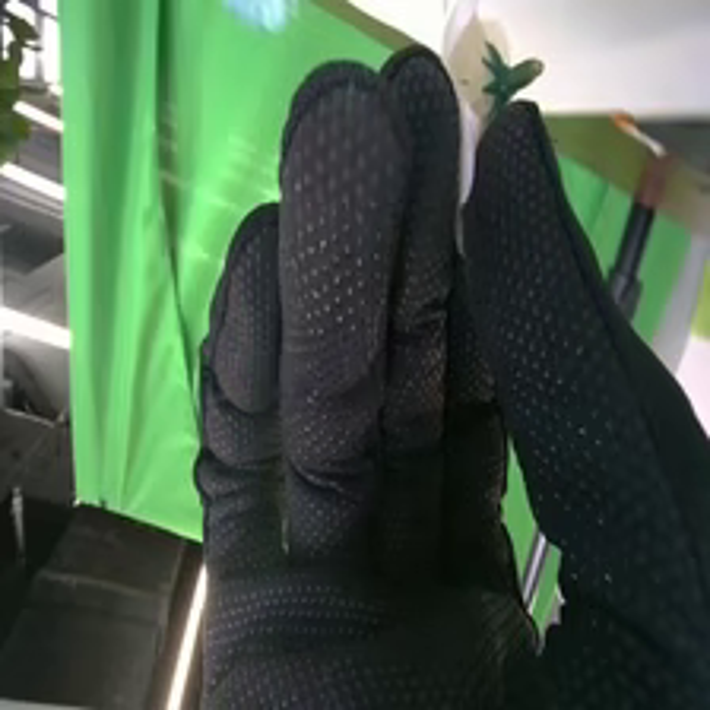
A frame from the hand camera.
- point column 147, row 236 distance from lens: 1092 mm
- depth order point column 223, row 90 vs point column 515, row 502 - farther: point column 515, row 502
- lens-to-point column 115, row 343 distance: 1193 mm
